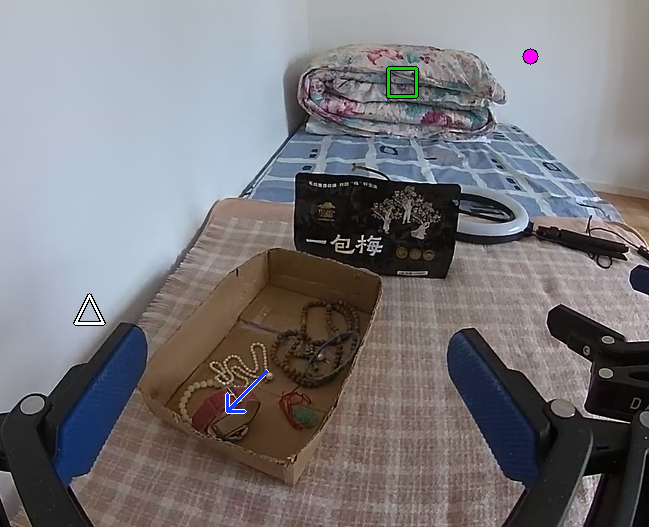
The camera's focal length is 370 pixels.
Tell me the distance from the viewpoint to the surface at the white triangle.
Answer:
Approximately 36.5 cm.
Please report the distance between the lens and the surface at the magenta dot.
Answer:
Approximately 134.5 cm.
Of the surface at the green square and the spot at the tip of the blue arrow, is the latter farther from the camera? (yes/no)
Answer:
No.
